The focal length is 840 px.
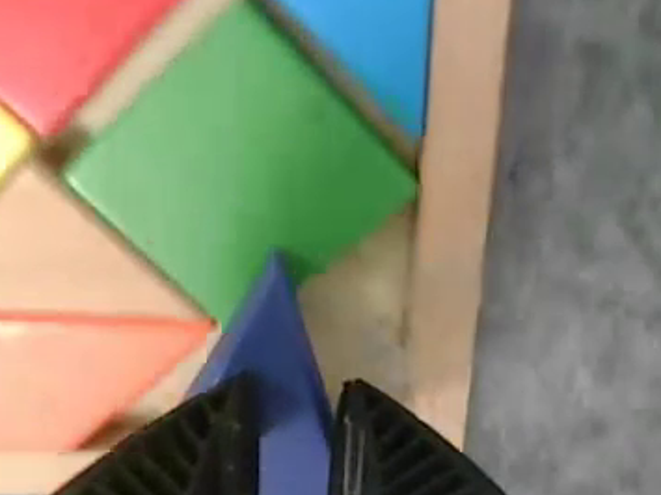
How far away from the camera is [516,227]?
0.127 meters

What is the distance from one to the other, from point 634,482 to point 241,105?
3.69 inches

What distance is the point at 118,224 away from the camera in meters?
0.125

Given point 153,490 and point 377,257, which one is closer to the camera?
point 153,490

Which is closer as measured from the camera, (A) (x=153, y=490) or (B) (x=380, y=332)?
(A) (x=153, y=490)

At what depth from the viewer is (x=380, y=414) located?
0.378 feet

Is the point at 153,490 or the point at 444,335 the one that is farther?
the point at 444,335

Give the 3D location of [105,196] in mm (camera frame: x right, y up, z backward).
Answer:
(-33, 8, -123)

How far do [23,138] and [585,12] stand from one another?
78 millimetres

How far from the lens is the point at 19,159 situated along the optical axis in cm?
12.0

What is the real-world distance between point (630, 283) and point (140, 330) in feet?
0.249

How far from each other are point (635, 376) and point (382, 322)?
42 millimetres

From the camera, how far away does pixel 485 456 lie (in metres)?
0.147

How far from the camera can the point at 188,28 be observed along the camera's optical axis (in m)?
0.115

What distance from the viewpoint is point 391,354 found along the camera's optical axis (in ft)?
0.453

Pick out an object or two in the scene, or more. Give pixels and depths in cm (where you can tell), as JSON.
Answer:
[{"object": "dark blue triangle", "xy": [272, 348]}, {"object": "green square", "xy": [241, 172], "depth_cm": 12.2}, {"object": "tray", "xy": [468, 108], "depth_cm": 11.9}]

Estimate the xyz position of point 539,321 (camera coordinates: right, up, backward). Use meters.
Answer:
(0.033, -0.012, -0.135)

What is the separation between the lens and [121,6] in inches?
4.39
